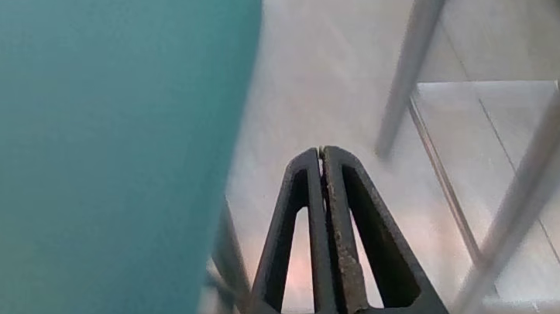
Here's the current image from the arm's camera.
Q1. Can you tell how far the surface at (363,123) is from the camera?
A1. 117.4 cm.

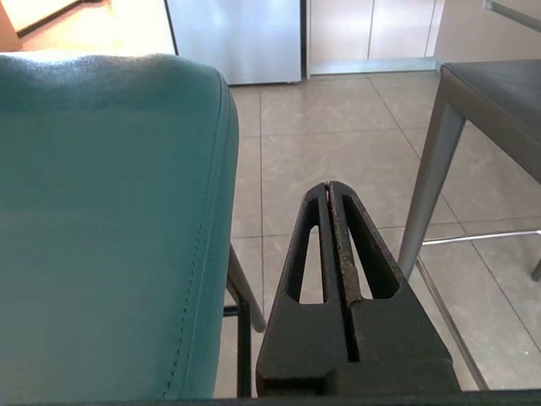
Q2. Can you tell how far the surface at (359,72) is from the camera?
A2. 207.9 cm.

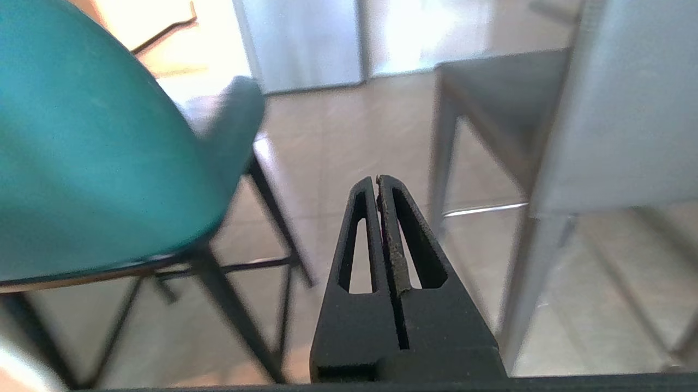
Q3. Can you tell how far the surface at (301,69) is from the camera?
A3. 206.0 cm.

